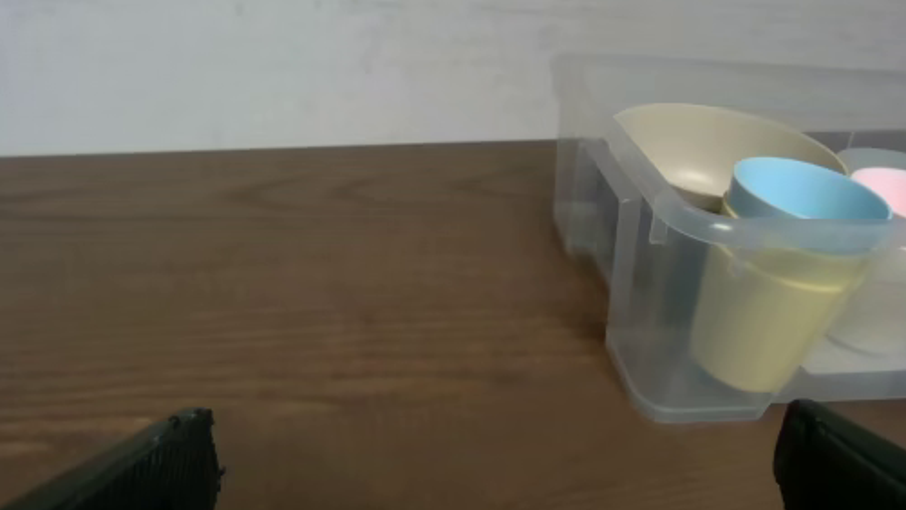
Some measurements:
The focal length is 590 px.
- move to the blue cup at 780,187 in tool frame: 15.9 cm to the right, 4.7 cm down, 22.0 cm forward
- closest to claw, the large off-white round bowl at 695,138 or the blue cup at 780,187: the blue cup
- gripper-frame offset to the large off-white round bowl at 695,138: 17.0 cm to the right, 7.2 cm down, 38.5 cm forward
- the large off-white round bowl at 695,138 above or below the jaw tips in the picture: above
